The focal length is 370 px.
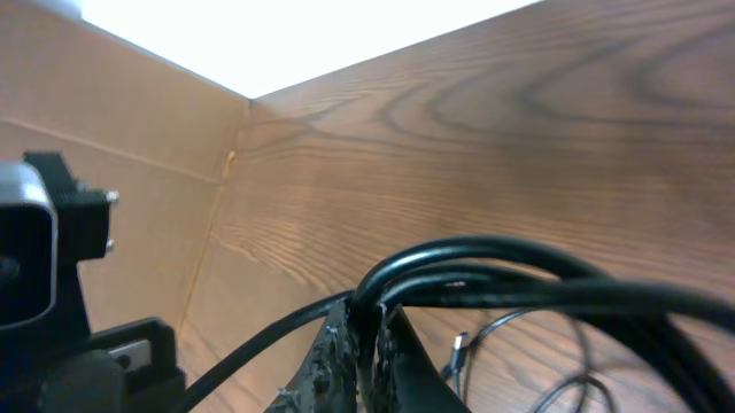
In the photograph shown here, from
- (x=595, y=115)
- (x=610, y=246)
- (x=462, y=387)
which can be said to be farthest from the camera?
(x=462, y=387)

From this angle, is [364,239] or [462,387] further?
[364,239]

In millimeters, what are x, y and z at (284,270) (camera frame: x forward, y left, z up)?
(583, 125, -102)

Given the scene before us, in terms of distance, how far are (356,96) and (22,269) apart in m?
0.50

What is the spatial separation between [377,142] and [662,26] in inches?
12.06

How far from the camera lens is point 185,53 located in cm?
74.2

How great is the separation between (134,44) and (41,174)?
2.656 feet

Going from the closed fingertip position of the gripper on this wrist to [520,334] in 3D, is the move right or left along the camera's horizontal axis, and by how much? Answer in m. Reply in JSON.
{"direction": "right", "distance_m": 0.125}

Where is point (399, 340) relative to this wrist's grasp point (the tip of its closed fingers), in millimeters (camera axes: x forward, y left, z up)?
(-20, -7, 8)

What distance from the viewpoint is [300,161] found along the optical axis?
640mm

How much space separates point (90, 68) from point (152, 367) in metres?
0.79

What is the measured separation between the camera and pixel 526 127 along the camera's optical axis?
34.0cm

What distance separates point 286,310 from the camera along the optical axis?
0.55 meters

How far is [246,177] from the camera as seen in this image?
0.80 m

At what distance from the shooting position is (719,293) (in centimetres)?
21.9

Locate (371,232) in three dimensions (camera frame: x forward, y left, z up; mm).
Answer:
(458, -9, -34)

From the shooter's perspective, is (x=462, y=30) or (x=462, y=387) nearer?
(x=462, y=387)

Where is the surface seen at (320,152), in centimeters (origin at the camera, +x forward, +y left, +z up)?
(59.9, 6.9, 8.5)

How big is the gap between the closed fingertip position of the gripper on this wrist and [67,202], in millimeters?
91

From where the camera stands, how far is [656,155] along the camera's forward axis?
26.0cm

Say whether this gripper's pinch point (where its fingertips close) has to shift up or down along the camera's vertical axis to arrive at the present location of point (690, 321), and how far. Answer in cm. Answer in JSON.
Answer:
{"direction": "down", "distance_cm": 3.6}

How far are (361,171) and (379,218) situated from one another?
84mm

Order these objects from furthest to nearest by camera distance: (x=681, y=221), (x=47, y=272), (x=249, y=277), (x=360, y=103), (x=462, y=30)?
(x=249, y=277), (x=360, y=103), (x=462, y=30), (x=681, y=221), (x=47, y=272)

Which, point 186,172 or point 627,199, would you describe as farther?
point 186,172

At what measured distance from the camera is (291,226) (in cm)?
60.4

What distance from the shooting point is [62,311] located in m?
0.12

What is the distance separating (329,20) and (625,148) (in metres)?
0.39
